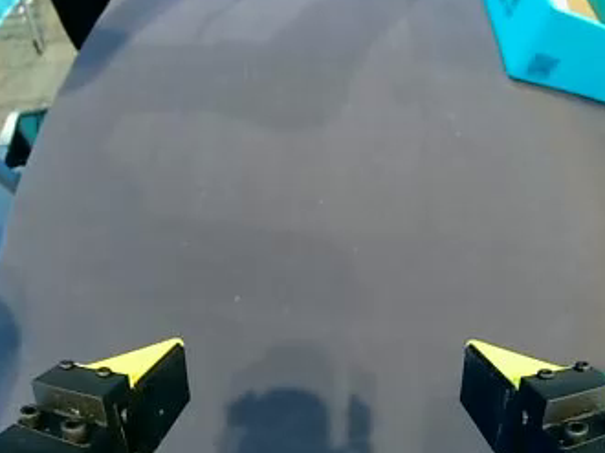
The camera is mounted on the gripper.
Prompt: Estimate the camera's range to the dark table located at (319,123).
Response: 0.429 meters

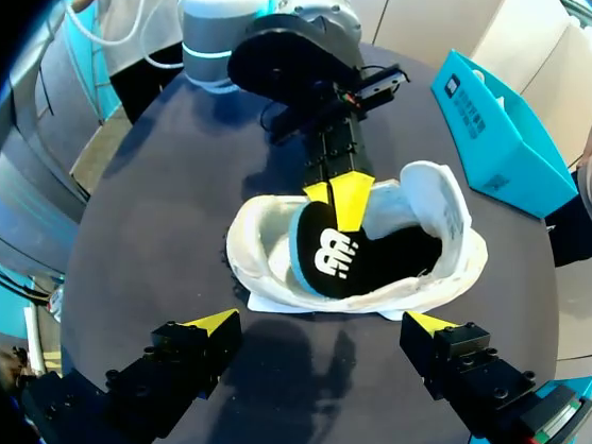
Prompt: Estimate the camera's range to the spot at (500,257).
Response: 0.251 meters

